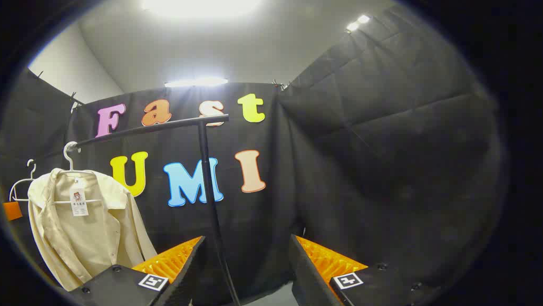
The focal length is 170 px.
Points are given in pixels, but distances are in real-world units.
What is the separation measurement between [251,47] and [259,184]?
91.56 inches

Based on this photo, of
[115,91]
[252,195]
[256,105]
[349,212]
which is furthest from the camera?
[115,91]

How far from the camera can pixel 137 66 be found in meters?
1.796

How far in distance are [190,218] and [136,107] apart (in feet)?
3.534

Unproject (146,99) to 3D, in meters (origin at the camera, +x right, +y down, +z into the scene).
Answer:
(-0.983, -0.525, 1.032)

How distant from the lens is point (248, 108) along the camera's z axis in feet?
4.370

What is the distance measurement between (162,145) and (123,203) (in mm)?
765

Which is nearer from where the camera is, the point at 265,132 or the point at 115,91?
the point at 265,132

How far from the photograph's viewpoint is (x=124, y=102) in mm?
942

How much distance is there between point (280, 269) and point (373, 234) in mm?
1013

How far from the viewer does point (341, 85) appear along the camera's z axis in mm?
783

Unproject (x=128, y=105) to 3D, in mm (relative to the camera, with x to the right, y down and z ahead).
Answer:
(-1127, -485, 953)

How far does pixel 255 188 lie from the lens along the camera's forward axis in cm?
117.9

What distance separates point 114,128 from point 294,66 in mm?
2989

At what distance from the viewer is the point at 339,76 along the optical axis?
78.9 cm

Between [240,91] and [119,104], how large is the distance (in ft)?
3.525

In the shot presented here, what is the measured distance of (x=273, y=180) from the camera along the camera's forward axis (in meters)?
1.257

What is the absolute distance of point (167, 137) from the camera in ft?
3.325

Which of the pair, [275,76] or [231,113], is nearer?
[231,113]

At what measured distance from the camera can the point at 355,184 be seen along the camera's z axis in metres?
0.747

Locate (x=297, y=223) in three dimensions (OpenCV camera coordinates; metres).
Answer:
(0.222, 0.620, 1.219)

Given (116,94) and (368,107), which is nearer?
(368,107)

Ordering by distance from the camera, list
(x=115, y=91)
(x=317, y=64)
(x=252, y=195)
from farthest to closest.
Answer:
1. (x=115, y=91)
2. (x=252, y=195)
3. (x=317, y=64)
